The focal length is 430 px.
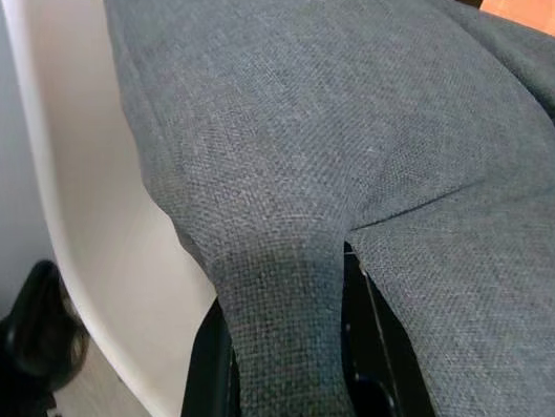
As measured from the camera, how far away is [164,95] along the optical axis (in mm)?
114

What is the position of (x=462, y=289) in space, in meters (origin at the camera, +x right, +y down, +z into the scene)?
(0.044, 0.019, 0.104)

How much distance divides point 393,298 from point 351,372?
0.115ft

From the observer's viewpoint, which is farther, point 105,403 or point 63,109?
point 105,403

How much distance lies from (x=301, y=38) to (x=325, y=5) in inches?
1.02

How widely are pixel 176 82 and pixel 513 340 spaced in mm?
104

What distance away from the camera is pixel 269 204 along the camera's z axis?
0.079m

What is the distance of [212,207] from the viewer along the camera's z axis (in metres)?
0.080

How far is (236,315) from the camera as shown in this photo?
7.1 cm

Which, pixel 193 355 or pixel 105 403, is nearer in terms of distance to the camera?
pixel 193 355

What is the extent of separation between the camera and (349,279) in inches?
3.13

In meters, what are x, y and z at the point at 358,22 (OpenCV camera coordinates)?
(0.026, -0.060, 0.138)

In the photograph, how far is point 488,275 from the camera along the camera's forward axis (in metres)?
0.109

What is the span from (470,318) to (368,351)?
0.137 ft

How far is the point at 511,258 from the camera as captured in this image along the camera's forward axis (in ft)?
0.379

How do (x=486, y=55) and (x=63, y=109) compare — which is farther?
(x=63, y=109)

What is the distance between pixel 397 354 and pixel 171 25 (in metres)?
0.120

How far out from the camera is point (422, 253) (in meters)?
0.109

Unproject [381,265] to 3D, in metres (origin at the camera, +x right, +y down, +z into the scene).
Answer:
(0.025, 0.014, 0.104)

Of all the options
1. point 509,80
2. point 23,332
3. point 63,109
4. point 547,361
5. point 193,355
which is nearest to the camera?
point 193,355

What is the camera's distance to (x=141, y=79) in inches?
5.06

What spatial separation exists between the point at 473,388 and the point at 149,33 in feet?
0.449

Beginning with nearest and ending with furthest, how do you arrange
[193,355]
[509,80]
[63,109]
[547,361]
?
[193,355] → [547,361] → [509,80] → [63,109]
